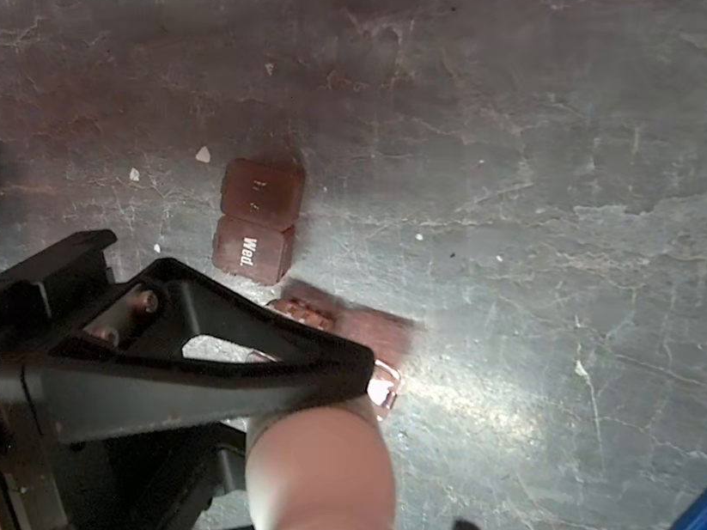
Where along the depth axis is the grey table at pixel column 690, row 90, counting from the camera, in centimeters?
It's 26.6 centimeters away.
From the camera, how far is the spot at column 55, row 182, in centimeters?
Maybe 34.3 centimeters.
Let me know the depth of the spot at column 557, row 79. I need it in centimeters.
It's 27.4 centimeters away.
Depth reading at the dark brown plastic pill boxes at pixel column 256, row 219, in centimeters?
It's roughly 29.6 centimeters from the lens.
